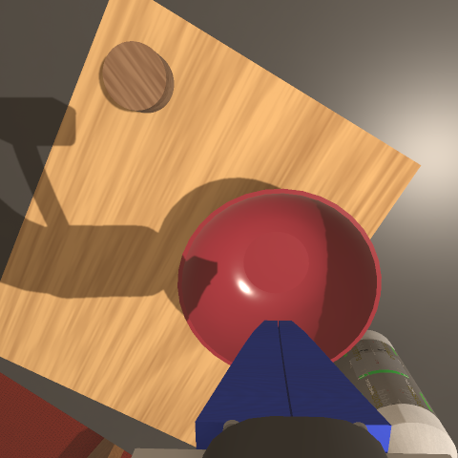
Operator: gripper has to go right for the bottle seen at column 395, row 397?
Robot: yes
Operator: How much do I need to move up or down, in my own frame, to center the gripper on the bottle seen at column 395, row 397 (centimeters)?
Robot: 6.7 cm down
Operator: Are you pointing at the bowl seen at column 279, row 272 closely enough that the miss is under 2.7 cm?
Robot: yes
Operator: Does pixel column 18, row 21 sit on the left-hand side of the gripper in this picture?
Robot: yes
Operator: how much further does the gripper need to advance to be level with the bottle seen at column 395, row 397
[centimeters]
Robot: 2.4 cm
Operator: In the direction the gripper is pointing, how far off is the bowl seen at column 279, row 272 (centimeters)?
Robot: 10.2 cm
Operator: How much do the fingers need to go left or right to get in line with the cylinder seen at column 137, row 77 (centimeters)?
Robot: 9.6 cm to the left
Operator: Determine the left-right offset of pixel column 10, row 29 from the fingertips. [centimeters]
Robot: 19.6 cm to the left
